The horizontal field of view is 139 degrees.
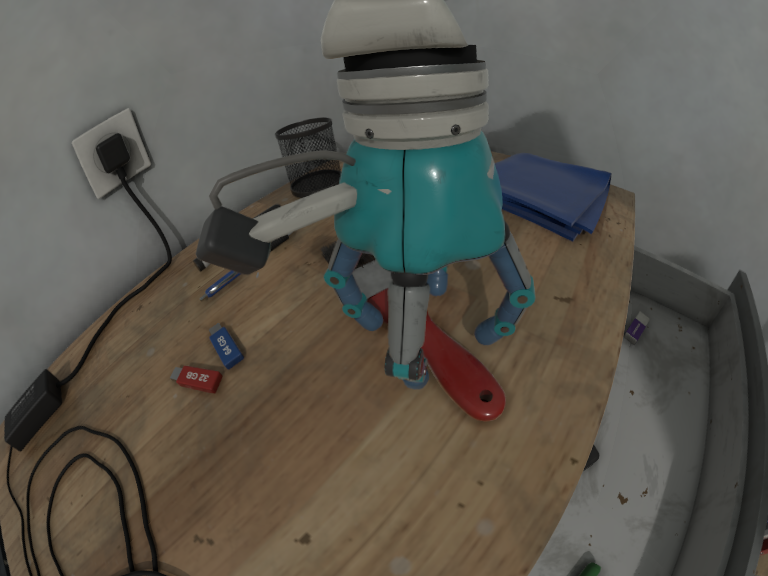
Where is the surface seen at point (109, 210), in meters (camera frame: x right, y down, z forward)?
(-0.346, -0.098, 0.283)

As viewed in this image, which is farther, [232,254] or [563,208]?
[563,208]

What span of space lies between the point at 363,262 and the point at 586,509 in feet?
1.122

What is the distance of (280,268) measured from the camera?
0.316 metres

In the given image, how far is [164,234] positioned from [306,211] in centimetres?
37.4

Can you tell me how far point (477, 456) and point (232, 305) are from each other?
0.250m

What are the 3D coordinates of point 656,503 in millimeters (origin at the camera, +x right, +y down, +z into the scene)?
(299, 237, 194)

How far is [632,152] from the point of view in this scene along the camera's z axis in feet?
1.407

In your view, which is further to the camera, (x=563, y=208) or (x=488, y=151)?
(x=563, y=208)

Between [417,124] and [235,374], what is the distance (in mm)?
220

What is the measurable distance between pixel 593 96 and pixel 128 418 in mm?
800

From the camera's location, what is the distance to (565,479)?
14.0cm

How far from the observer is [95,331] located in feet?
0.923

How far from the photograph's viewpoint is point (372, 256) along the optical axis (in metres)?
0.284

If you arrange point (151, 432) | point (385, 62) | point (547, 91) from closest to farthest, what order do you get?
point (385, 62)
point (151, 432)
point (547, 91)

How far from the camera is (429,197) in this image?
4.20 inches

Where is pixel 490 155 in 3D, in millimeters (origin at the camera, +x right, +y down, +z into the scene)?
(46, -57, 123)

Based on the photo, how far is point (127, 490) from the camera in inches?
5.82

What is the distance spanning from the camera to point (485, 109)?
0.330 ft

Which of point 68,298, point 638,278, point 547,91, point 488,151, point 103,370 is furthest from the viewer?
point 547,91

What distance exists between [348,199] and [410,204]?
26mm

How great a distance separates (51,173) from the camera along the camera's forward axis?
0.200m

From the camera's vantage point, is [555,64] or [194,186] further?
[555,64]
